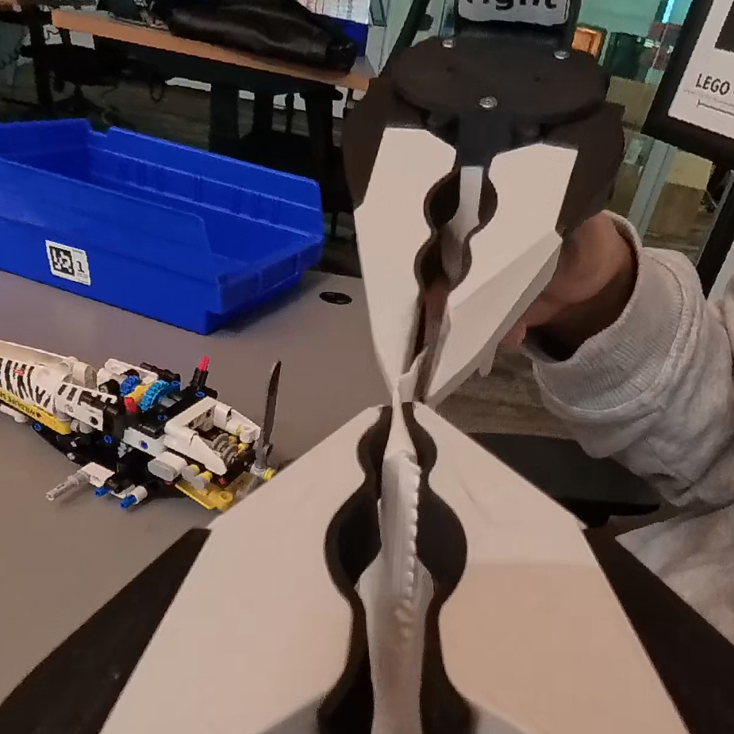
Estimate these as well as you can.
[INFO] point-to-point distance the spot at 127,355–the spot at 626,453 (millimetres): 375
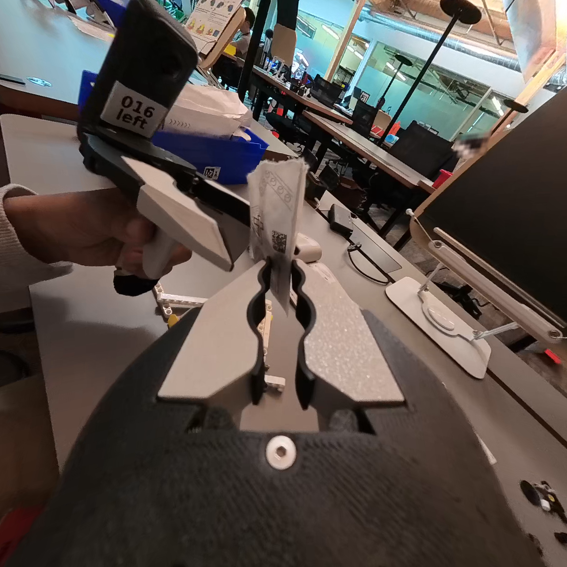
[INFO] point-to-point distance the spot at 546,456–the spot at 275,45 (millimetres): 3131
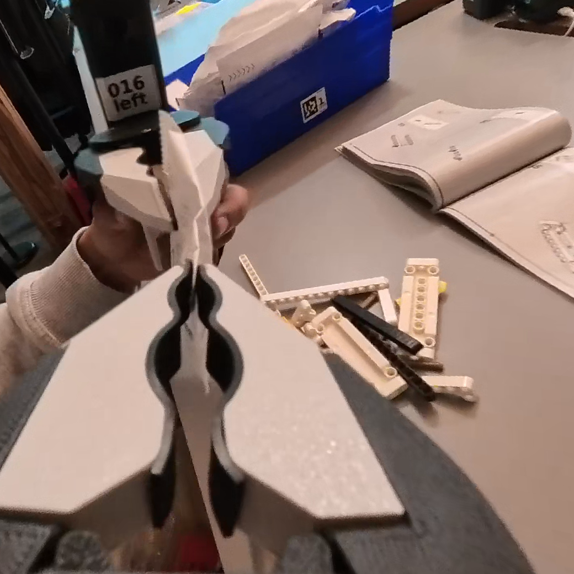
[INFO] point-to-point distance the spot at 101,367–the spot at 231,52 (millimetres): 516
